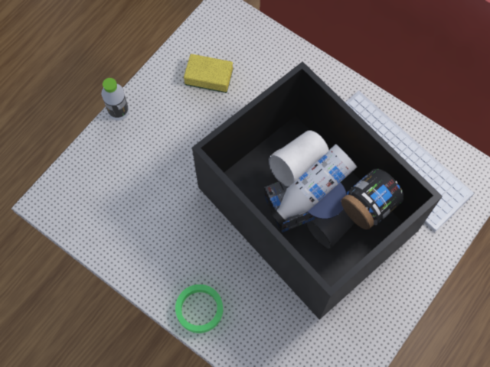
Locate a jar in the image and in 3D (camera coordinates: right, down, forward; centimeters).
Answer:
(372, 199), at (25.1, 3.1, 147.5)

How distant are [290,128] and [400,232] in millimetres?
432

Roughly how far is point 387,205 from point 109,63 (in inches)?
55.93

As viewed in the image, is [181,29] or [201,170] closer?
[201,170]

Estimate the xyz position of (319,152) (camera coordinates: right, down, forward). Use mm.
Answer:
(152, -63, 1532)

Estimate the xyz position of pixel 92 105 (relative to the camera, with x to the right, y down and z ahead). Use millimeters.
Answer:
(-517, -266, 2541)

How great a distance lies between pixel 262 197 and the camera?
5.527 feet

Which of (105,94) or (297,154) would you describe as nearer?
(297,154)

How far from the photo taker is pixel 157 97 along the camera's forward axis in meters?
1.781

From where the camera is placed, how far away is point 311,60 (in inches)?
71.62

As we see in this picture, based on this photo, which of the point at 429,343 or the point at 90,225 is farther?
the point at 429,343

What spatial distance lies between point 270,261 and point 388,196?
0.293 m

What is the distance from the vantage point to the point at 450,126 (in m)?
2.120

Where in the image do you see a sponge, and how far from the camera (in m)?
[208,73], 1.762 m

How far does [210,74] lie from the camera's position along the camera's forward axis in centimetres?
176.1

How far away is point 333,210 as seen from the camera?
153.8 centimetres

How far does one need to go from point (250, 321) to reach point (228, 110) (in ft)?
1.646

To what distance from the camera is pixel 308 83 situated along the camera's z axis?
158.5 centimetres

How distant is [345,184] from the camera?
1696mm
